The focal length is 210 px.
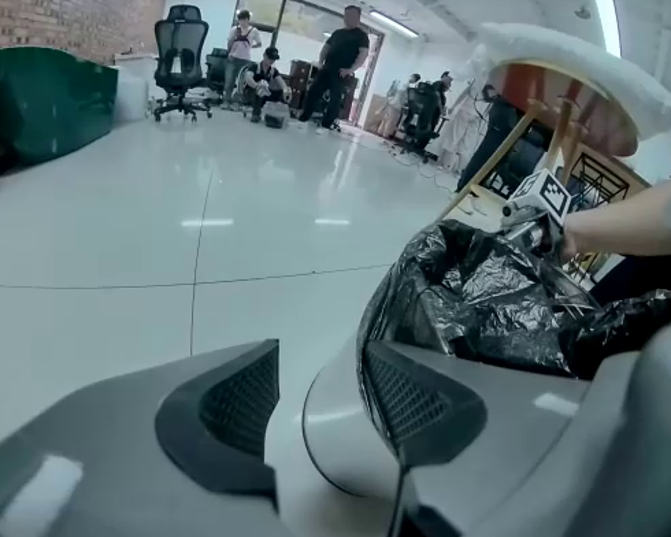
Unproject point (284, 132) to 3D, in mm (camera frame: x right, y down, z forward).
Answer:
(-531, -1438, 1862)

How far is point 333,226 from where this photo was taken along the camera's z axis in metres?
0.712

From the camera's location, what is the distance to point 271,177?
0.888 m

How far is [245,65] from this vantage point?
6.938 feet

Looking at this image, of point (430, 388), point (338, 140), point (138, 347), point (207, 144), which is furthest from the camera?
point (338, 140)

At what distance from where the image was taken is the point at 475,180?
78.2 cm

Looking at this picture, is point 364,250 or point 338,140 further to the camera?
point 338,140

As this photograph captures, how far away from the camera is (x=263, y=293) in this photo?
42.8cm

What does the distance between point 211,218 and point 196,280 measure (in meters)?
0.248

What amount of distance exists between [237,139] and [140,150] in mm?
711

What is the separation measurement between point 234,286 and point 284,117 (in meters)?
2.299

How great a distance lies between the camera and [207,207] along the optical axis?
58.1 cm

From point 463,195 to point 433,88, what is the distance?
2.833 metres

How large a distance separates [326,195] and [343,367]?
748mm

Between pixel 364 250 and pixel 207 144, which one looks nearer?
pixel 364 250

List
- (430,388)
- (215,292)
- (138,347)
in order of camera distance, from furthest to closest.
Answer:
1. (215,292)
2. (138,347)
3. (430,388)

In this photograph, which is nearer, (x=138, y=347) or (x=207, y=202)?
(x=138, y=347)

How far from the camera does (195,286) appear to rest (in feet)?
1.247

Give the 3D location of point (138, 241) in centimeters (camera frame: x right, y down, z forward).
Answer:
(-50.0, -5.5, 39.6)

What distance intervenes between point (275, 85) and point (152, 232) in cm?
246.4

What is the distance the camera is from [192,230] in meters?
0.489

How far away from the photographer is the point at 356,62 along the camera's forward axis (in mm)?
1794

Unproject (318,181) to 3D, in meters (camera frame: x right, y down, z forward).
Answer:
(-0.085, -0.448, 1.003)
